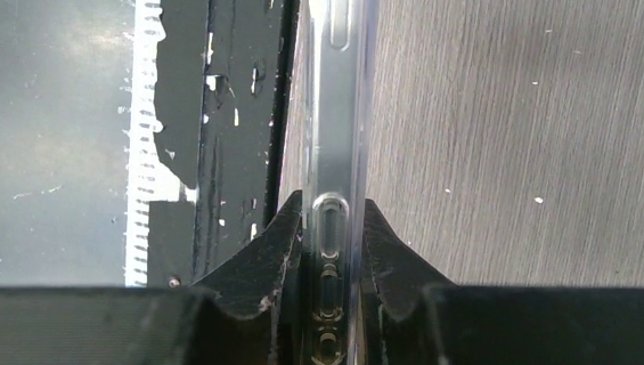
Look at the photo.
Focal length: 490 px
Guess how far point (616,281) is from the lens. In inches, please. Just the number. 13.1
How much farther than point (276,254) is point (155,98) from the camera (inches)? Just the number. 12.2
closer to camera: point (49,235) or point (331,164)? point (331,164)
Guess how far point (524,243) is from the lens. In inches, please. Just the number. 13.6
Could you check if point (573,192) is closer to the camera than 8 inches? Write 1 for yes and 0 for no. 0
Estimate the distance that separates point (49,235) and point (155,98). In inches, please. Just the number. 7.0
Point (616,281) and point (573,192): distance (inches)? Just the number. 2.7
